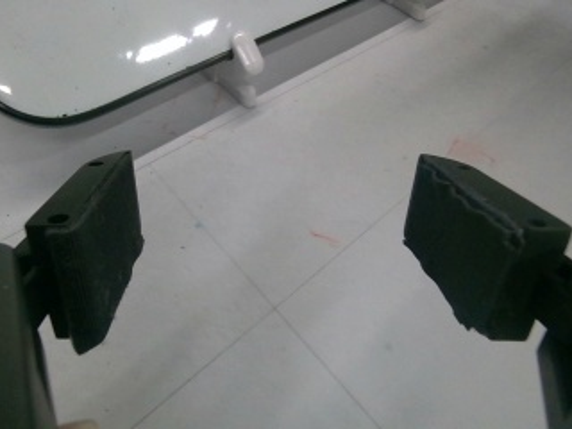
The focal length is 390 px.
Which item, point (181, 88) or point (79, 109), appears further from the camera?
point (181, 88)

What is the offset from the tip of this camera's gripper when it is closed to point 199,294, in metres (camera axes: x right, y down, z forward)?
(-0.030, 0.037, 0.047)

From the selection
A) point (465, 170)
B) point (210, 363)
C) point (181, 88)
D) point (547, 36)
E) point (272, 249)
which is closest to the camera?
point (465, 170)

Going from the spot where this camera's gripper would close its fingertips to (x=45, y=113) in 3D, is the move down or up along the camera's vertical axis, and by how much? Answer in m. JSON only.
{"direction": "up", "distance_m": 0.036}

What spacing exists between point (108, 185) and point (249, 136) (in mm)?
129

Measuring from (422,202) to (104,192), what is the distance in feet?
0.26

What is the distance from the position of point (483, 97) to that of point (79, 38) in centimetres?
24.1

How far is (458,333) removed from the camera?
6.67 inches

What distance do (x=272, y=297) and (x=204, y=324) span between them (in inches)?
1.18

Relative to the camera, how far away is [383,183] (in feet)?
0.68

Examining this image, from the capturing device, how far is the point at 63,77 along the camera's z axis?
149mm

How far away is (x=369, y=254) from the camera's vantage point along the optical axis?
0.596ft

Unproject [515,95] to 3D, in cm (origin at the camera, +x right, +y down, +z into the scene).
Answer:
(15.2, -7.9, 27.1)

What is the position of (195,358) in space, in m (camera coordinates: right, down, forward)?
(-0.034, 0.054, 0.142)

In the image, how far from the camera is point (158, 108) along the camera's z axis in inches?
8.11

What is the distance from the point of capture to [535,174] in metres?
0.23

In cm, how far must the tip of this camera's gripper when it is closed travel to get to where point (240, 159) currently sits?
9.4

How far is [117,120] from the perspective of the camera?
0.20 m

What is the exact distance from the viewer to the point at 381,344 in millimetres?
160

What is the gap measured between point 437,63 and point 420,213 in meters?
0.21

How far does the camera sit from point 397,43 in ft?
0.92

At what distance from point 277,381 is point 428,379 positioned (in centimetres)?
5.9

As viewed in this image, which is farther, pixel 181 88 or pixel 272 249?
pixel 181 88

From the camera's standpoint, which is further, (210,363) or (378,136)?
(378,136)

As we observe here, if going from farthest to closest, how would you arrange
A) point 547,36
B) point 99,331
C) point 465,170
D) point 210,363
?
point 547,36, point 210,363, point 465,170, point 99,331

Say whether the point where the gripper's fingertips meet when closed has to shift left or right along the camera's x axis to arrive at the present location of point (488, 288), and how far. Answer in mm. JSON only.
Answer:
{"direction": "right", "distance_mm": 47}

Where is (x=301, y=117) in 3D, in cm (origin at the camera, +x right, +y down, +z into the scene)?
(0.8, -5.5, 22.2)
